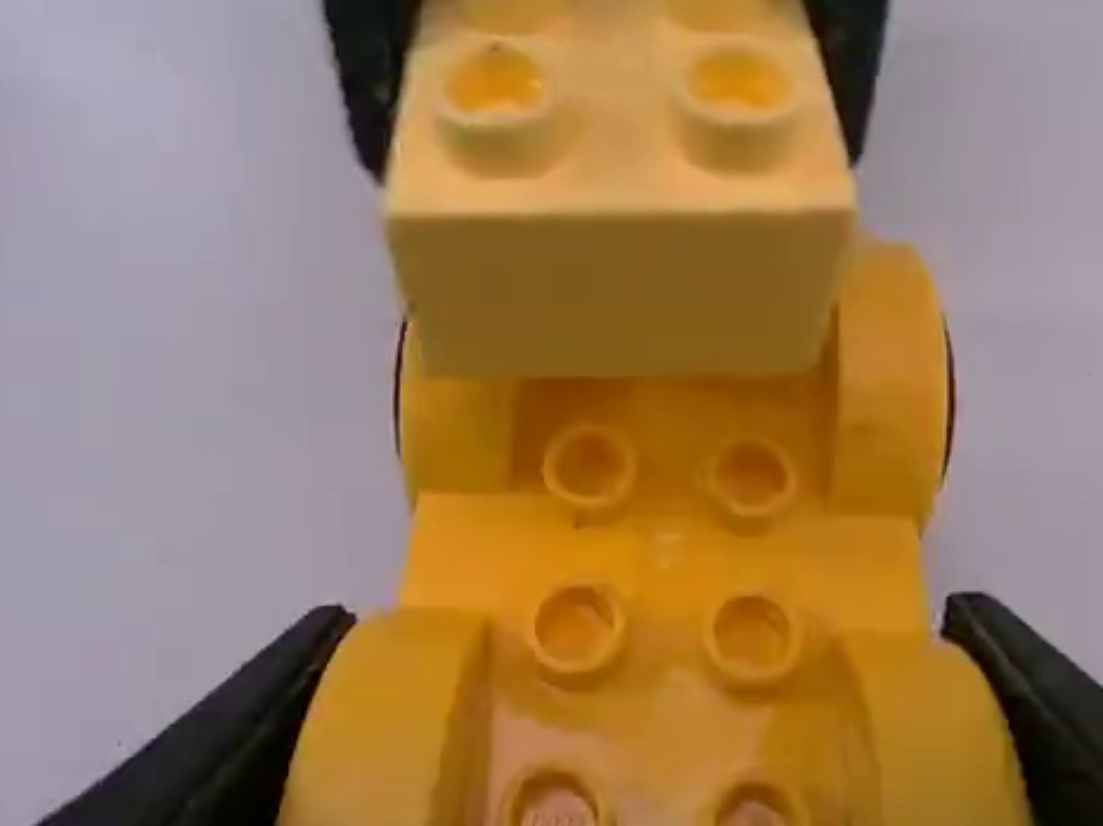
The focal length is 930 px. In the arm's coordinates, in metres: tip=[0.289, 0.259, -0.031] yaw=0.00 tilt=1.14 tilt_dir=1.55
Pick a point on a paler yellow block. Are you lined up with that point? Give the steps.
Paler yellow block: at (618, 185)
Where the gripper would land if lowered vertically: (658, 654)
Error right in the image ≈ -0.004 m
Error up in the image ≈ 0.013 m
Image right, in the arm's axes = (cos(yaw), sin(yaw)) = (cos(0.00), sin(0.00)) = (1.000, 0.000)
Image up, in the arm's axes = (-sin(yaw), cos(yaw)) = (0.000, 1.000)
Move = error right · image right + error up · image up = -0.004 · (1.000, 0.000) + 0.013 · (0.000, 1.000) = (-0.004, 0.013) m
Target = tip + move = (0.289, 0.259) + (-0.004, 0.013) = (0.285, 0.272) m
Length of the move = √((-0.004)² + 0.013²) = 0.014 m
Lined up (within 0.02 m)? 0.014 < 0.02, so yes
